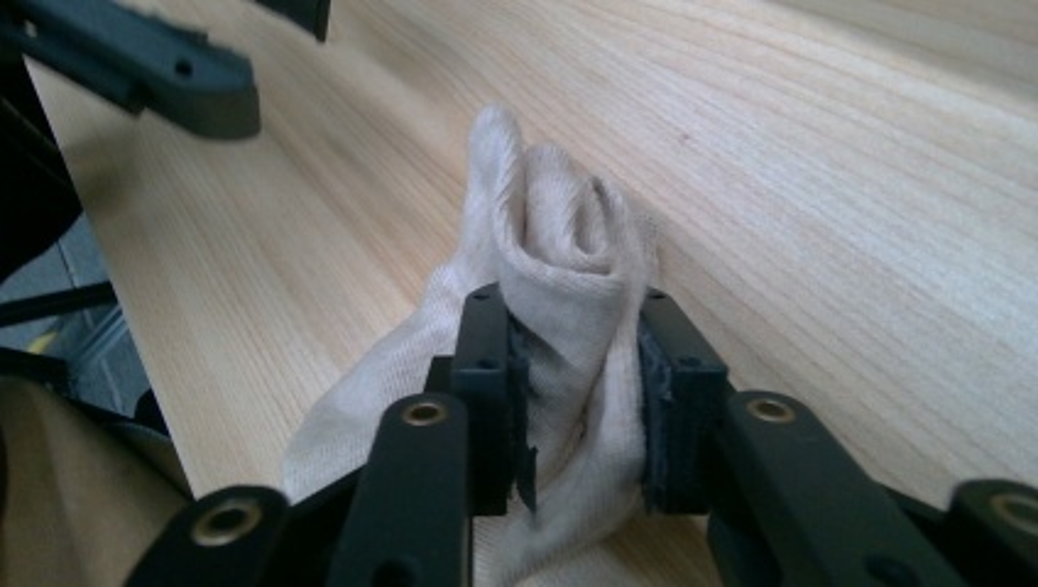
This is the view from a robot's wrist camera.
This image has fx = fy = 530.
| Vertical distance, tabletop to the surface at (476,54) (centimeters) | 0.0 |
